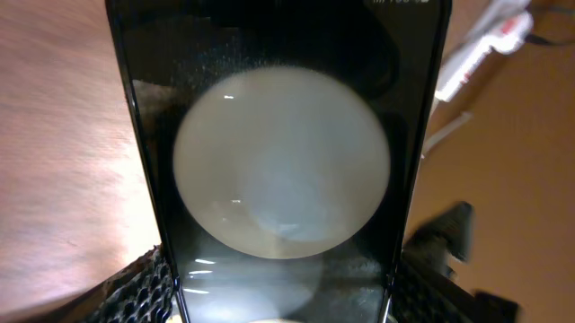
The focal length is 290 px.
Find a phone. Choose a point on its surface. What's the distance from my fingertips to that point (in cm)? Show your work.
Where the fingertips would meet: at (284, 265), depth: about 9.5 cm
Phone: at (190, 41), depth: about 6.6 cm
Ahead = object depth - fingertip depth = 6.6 - 9.5 = -2.9 cm
Right of the fingertips: about -2.1 cm
Down from the fingertips: about -6.1 cm
Distance = sqrt(ahead^2 + right^2 + down^2) = sqrt((-2.9)^2 + (-2.1)^2 + (-6.1)^2) = 7.1 cm
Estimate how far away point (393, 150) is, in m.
0.078
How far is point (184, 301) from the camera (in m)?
0.094
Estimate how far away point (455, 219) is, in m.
0.334
